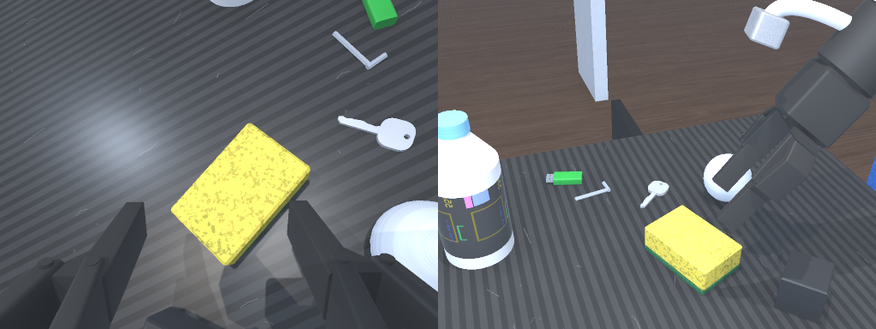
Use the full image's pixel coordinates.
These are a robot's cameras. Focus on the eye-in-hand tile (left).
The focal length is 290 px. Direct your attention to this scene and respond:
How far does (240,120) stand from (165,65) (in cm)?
9.8

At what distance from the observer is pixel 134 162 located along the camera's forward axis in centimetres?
25.9

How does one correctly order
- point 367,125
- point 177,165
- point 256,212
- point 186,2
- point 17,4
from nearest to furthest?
point 256,212 → point 367,125 → point 177,165 → point 186,2 → point 17,4

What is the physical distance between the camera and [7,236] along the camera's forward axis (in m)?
0.267

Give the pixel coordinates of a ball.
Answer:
[410, 238]

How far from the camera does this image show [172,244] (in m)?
0.230

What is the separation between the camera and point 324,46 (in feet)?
0.818

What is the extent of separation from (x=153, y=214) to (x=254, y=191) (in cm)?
9.4

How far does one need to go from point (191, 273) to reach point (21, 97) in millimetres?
264

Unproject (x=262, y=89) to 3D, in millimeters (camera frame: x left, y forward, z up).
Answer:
(-37, 251, 65)

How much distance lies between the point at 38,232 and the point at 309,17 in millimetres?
310

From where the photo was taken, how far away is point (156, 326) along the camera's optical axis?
0.576 ft

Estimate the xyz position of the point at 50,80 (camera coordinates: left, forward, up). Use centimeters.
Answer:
(18.0, 31.1, 8.9)

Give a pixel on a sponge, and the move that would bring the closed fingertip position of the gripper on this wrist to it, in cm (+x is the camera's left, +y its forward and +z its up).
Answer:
[240,194], offset (-1.6, 5.0, 0.7)

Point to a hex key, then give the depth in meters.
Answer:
(357,53), 0.236 meters

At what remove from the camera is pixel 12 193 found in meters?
0.280

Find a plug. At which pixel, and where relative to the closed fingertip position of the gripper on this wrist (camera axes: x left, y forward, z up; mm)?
(381, 13), offset (-132, 89, 150)

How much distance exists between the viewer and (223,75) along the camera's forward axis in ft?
0.867

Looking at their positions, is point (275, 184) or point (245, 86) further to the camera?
point (245, 86)

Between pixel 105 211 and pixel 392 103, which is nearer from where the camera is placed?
pixel 392 103

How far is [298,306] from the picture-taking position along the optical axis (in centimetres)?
19.8
